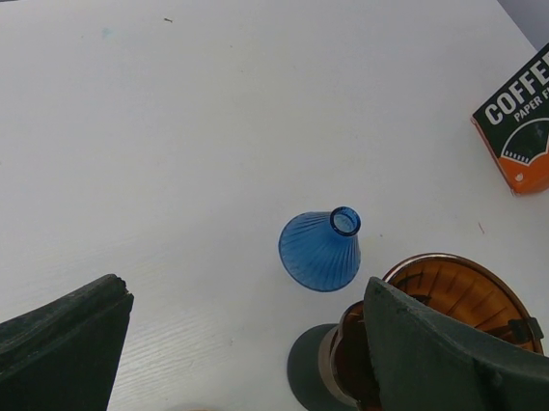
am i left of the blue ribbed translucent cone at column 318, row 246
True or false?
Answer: True
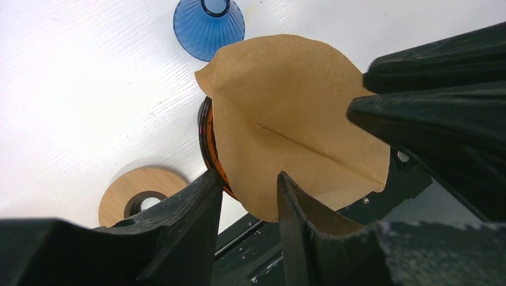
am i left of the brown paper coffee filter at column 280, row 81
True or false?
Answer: True
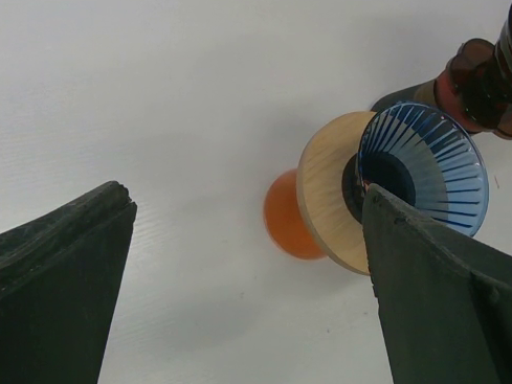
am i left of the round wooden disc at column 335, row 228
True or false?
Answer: True
